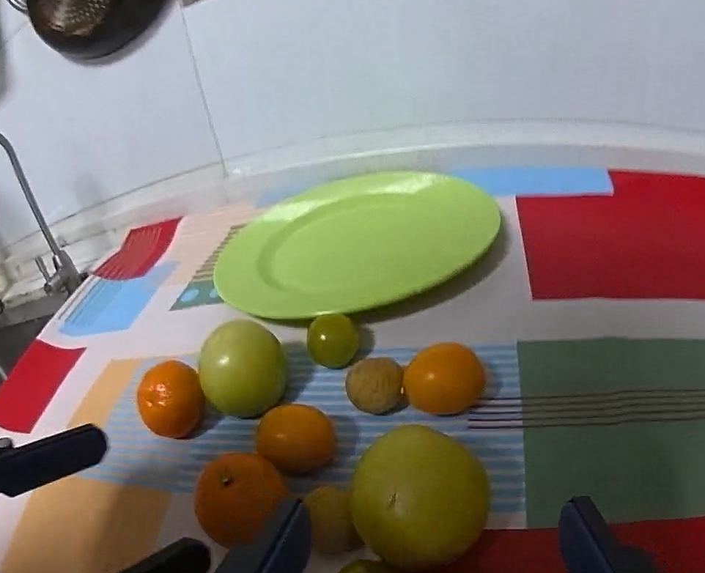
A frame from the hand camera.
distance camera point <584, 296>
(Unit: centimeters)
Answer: Point <584, 296> sits about 24.8 cm away.
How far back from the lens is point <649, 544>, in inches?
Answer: I'd say 4.7 in.
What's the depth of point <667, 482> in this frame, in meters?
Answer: That's 0.138 m.
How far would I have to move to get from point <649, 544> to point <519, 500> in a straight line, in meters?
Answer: The distance is about 0.056 m.
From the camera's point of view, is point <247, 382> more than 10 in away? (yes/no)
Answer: no
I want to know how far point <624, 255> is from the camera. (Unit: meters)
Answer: That's 0.276 m.
